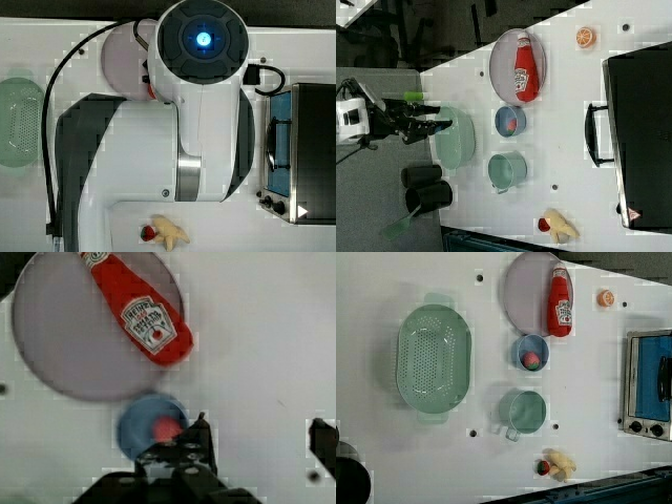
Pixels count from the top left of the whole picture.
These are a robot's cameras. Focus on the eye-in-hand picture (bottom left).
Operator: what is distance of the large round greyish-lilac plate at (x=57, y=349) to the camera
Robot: 53.4 centimetres
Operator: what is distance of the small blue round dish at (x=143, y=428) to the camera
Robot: 52.4 centimetres
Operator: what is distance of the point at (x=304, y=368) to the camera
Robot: 54.1 centimetres
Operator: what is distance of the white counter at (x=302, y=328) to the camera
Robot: 54.0 centimetres
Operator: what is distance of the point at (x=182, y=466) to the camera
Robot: 11.3 centimetres
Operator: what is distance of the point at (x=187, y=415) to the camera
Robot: 53.8 centimetres
